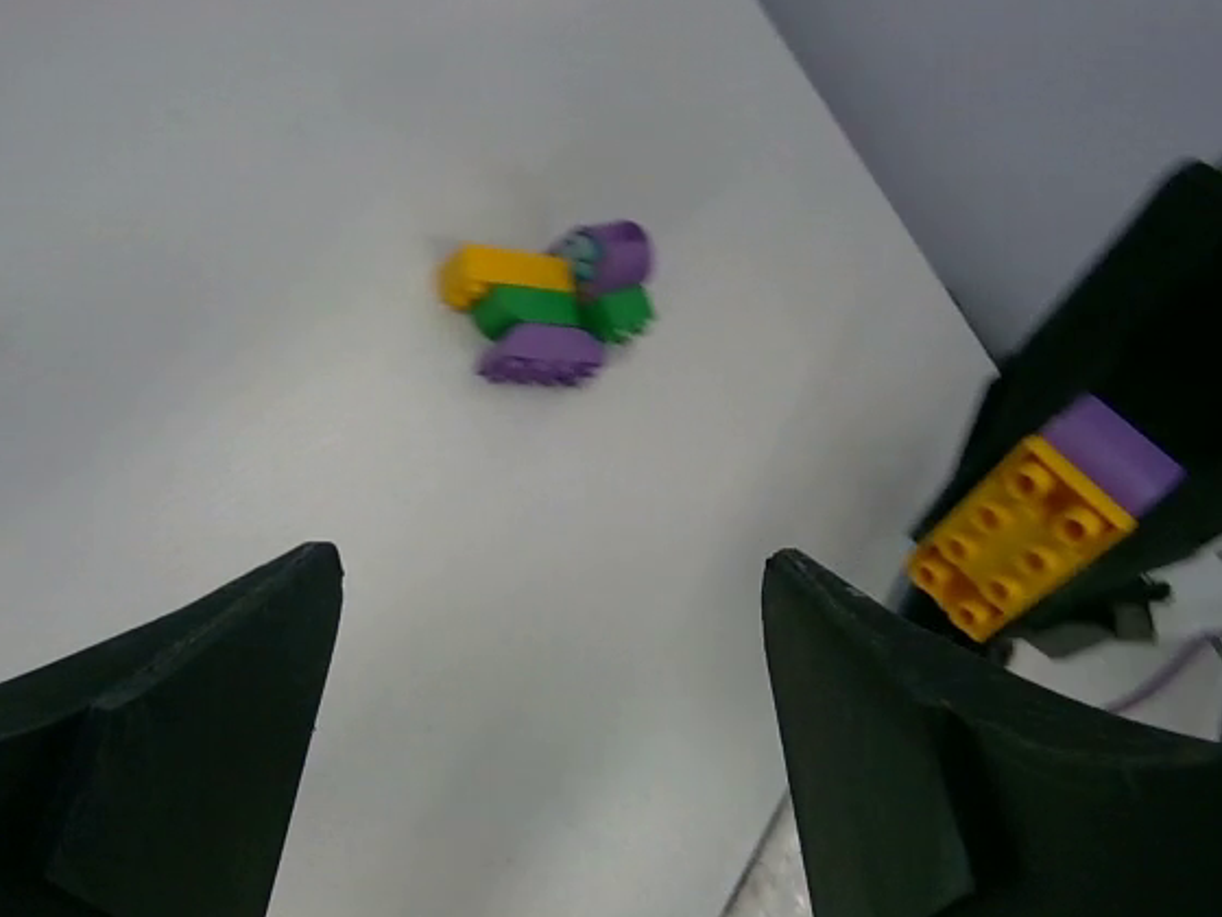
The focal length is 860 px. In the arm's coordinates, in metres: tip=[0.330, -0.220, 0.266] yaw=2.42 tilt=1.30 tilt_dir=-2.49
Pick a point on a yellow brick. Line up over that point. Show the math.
Yellow brick: pixel (476, 267)
Where the gripper would land: (217, 683)
Gap right in the picture ≈ 0.084 m
Gap up in the picture ≈ 0.202 m
Picture right, in the arm's axes = (cos(yaw), sin(yaw)) = (cos(2.42), sin(2.42)) = (-0.751, 0.661)
Picture up, in the arm's axes = (-sin(yaw), cos(yaw)) = (-0.661, -0.751)
Move = gap right × picture right + gap up × picture up = 0.084 × (-0.751, 0.661) + 0.202 × (-0.661, -0.751) = (-0.197, -0.096) m
Target = tip + move = (0.330, -0.220) + (-0.197, -0.096) = (0.133, -0.316) m
Distance to move = √((-0.197)² + (-0.096)²) = 0.219 m
Lined up already (within 0.02 m)? 0.219 ≥ 0.02, so no
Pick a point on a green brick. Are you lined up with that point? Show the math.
Green brick: pixel (509, 306)
Where the gripper would land: (217, 683)
Gap right in the picture ≈ 0.104 m
Gap up in the picture ≈ 0.187 m
Picture right, in the arm's axes = (cos(yaw), sin(yaw)) = (cos(2.42), sin(2.42)) = (-0.751, 0.661)
Picture up, in the arm's axes = (-sin(yaw), cos(yaw)) = (-0.661, -0.751)
Move = gap right × picture right + gap up × picture up = 0.104 × (-0.751, 0.661) + 0.187 × (-0.661, -0.751) = (-0.202, -0.072) m
Target = tip + move = (0.330, -0.220) + (-0.202, -0.072) = (0.128, -0.292) m
Distance to move = √((-0.202)² + (-0.072)²) = 0.214 m
Lined up (within 0.02 m)? 0.214 ≥ 0.02, so no
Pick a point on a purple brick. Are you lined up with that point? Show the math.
Purple brick: pixel (1105, 448)
Where the gripper would land: (217, 683)
Gap right in the picture ≈ 0.163 m
Gap up in the picture ≈ 0.050 m
Picture right, in the arm's axes = (cos(yaw), sin(yaw)) = (cos(2.42), sin(2.42)) = (-0.751, 0.661)
Picture up, in the arm's axes = (-sin(yaw), cos(yaw)) = (-0.661, -0.751)
Move = gap right × picture right + gap up × picture up = 0.163 × (-0.751, 0.661) + 0.050 × (-0.661, -0.751) = (-0.155, 0.070) m
Target = tip + move = (0.330, -0.220) + (-0.155, 0.070) = (0.175, -0.150) m
Distance to move = √((-0.155)² + 0.070²) = 0.170 m
Lined up (within 0.02 m)? 0.170 ≥ 0.02, so no
